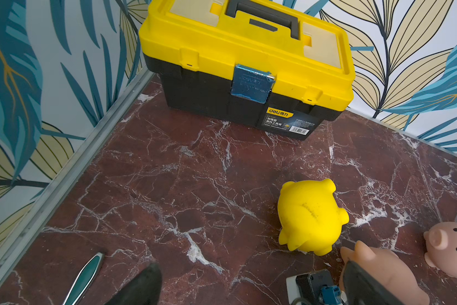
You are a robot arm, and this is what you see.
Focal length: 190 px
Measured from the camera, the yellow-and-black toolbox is 11.4 in away.
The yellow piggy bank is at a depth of 11.2 in.
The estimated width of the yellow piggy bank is 4.4 in.
